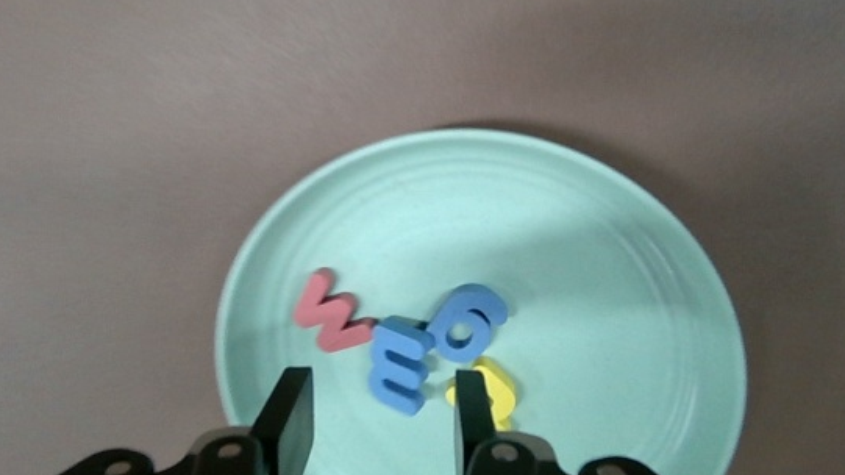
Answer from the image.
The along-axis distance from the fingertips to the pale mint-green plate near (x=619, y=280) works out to 2.7 in.
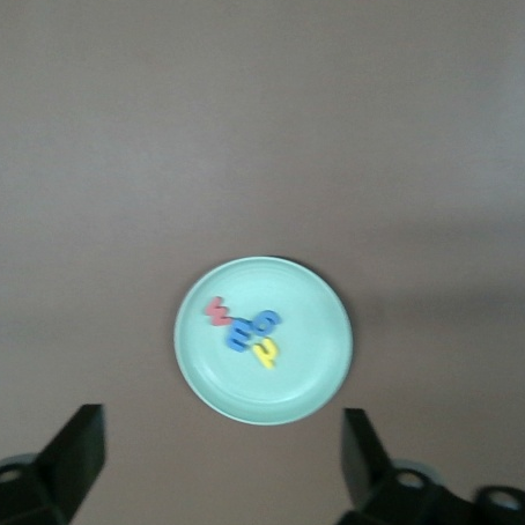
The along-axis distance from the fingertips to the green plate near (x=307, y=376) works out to 14.1 in.
